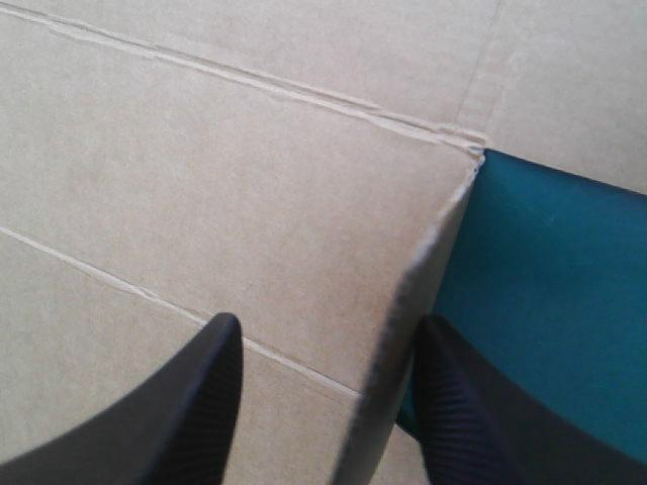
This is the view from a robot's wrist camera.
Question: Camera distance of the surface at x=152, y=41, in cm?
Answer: The camera is 19.1 cm from the surface at x=152, y=41.

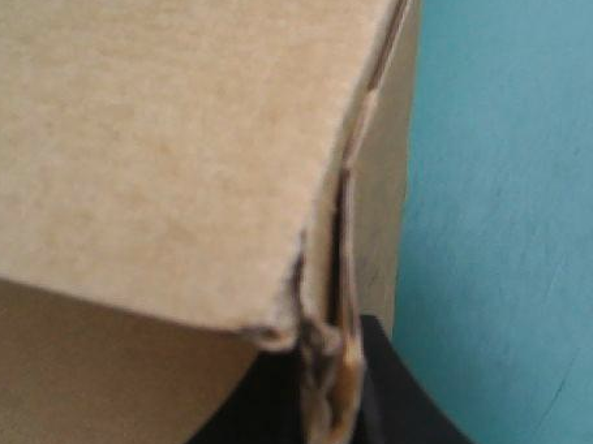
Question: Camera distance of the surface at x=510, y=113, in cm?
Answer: The camera is 35.9 cm from the surface at x=510, y=113.

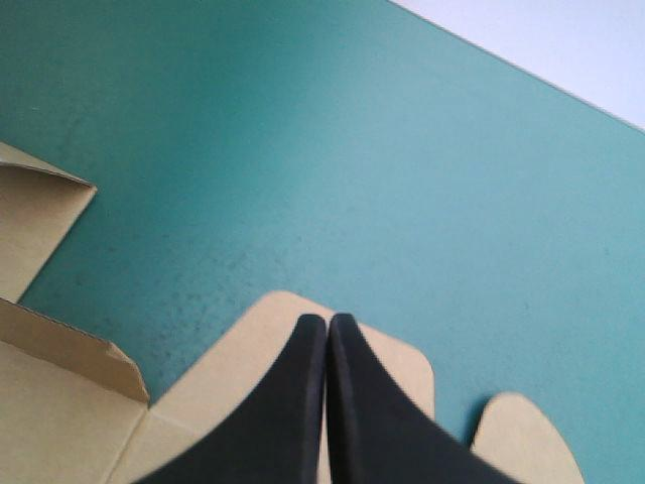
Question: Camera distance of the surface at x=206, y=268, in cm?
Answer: The camera is 33.0 cm from the surface at x=206, y=268.

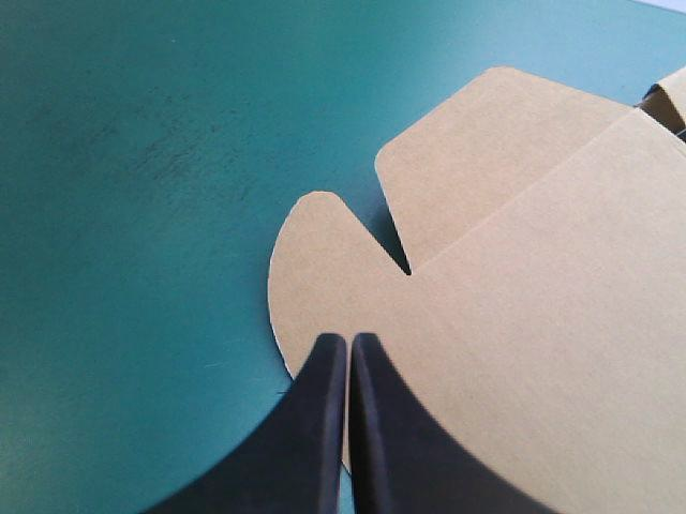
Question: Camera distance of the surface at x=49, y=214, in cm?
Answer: The camera is 41.0 cm from the surface at x=49, y=214.

